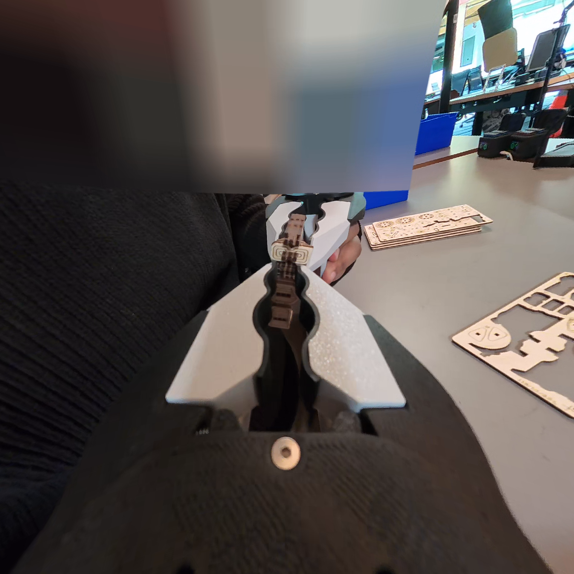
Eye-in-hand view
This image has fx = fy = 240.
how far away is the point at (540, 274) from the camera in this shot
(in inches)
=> 11in.
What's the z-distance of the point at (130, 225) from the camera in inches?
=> 6in.
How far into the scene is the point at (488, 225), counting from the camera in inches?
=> 15in.
